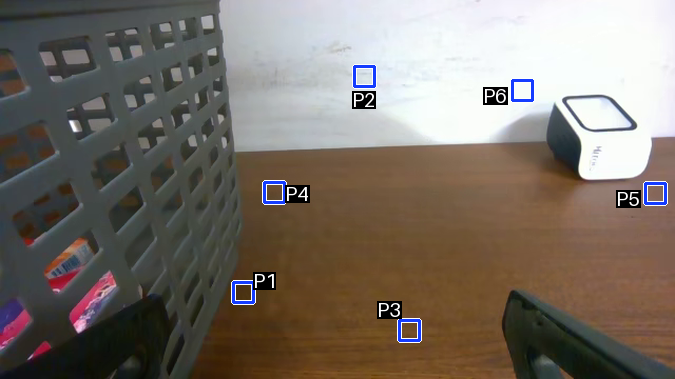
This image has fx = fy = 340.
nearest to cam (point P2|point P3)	point P3
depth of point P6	56.9 centimetres
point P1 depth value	33.3 centimetres
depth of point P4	49.9 centimetres
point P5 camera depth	42.9 centimetres
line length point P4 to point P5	49.9 centimetres
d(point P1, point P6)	53.5 centimetres
